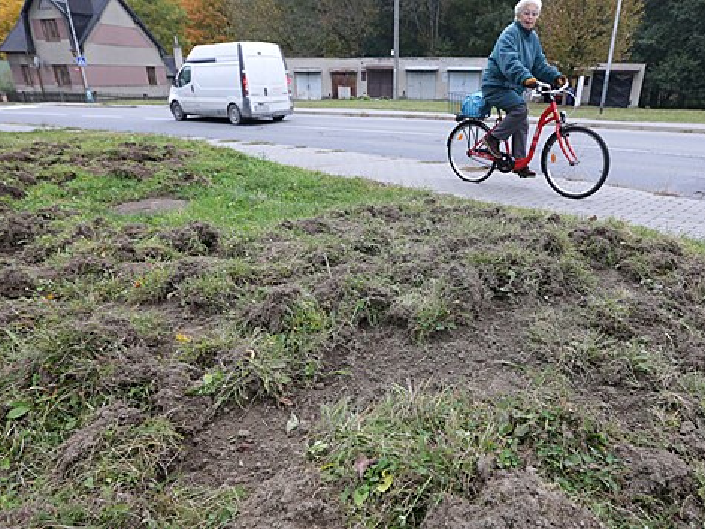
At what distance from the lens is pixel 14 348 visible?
2573mm

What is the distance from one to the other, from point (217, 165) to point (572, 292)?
571 centimetres

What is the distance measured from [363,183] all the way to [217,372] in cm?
440

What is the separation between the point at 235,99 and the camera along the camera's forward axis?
16.4 meters

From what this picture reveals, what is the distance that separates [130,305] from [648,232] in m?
4.22

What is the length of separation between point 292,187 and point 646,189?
502 cm

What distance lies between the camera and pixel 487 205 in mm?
5094

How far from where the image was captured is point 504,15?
40.7 meters

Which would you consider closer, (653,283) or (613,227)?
(653,283)

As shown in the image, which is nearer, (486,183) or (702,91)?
(486,183)

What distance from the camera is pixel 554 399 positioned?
2016mm

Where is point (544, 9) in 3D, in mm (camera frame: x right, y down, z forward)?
(11103, -14690, 27167)

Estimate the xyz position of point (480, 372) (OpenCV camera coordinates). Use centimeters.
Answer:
(63, 53, 232)

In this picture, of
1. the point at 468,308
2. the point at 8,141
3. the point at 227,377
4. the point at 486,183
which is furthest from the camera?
the point at 8,141

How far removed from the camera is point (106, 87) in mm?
43850

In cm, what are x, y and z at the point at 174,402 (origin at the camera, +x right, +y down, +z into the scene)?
(-76, 60, 214)

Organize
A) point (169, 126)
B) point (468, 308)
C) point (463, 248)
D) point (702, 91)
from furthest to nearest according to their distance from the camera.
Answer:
1. point (702, 91)
2. point (169, 126)
3. point (463, 248)
4. point (468, 308)

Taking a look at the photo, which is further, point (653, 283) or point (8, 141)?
point (8, 141)

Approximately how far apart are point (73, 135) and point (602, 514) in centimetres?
1272

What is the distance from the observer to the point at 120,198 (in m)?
5.86

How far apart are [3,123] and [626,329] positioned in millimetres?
19947

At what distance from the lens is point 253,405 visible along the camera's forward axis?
221 cm

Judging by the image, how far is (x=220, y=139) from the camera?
1246cm
